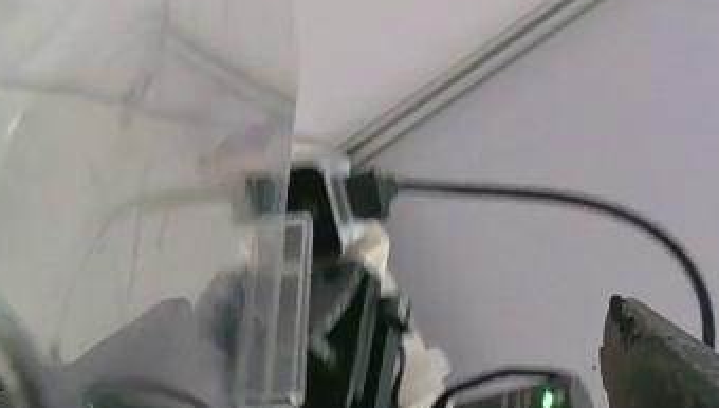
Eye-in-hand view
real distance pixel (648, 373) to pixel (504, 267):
945 millimeters
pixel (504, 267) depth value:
1052 millimeters
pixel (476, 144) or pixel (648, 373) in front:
pixel (648, 373)
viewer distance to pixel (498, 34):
1032 millimeters
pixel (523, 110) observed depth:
1044 millimeters
